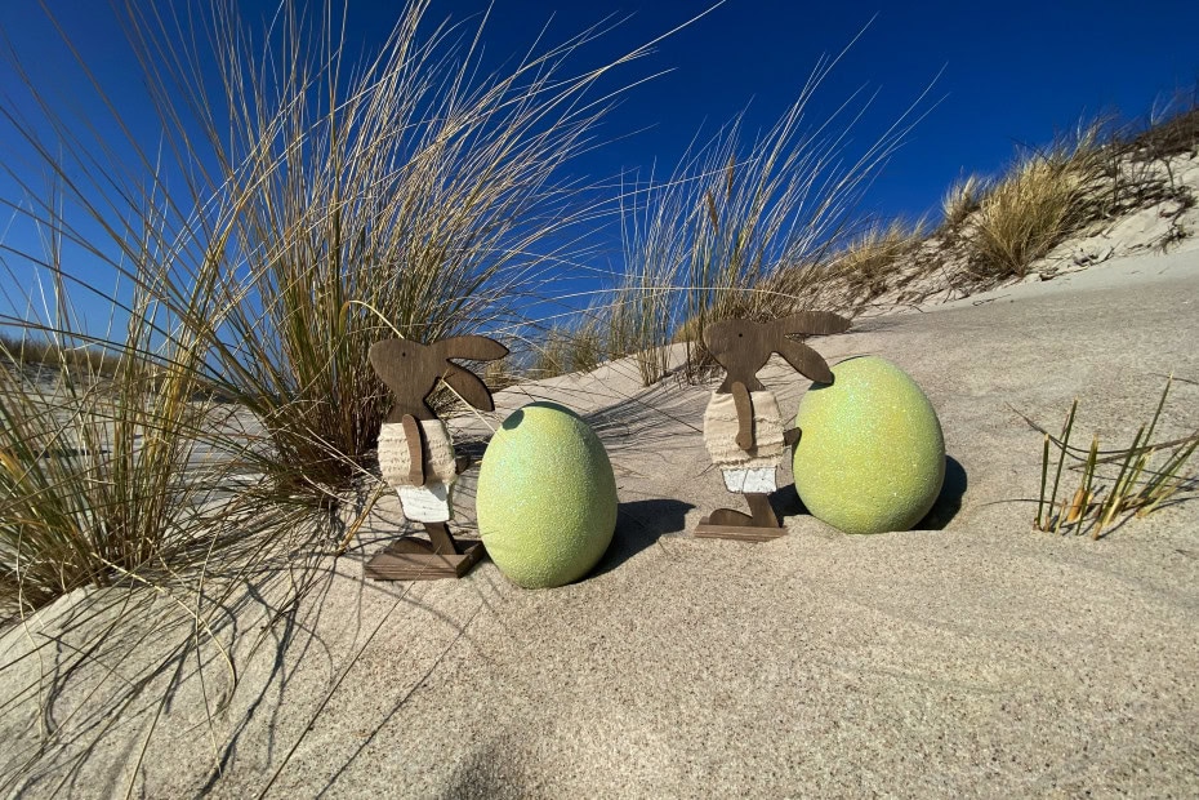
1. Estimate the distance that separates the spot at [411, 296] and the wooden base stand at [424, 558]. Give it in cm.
Just about 26.8cm.
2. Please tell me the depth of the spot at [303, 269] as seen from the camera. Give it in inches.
22.2in.
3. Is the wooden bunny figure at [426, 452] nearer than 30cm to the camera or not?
no
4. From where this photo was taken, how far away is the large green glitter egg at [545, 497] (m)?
The depth is 0.421m.
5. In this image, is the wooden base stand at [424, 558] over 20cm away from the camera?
yes
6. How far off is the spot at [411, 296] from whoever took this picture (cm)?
It's about 63.4cm away.
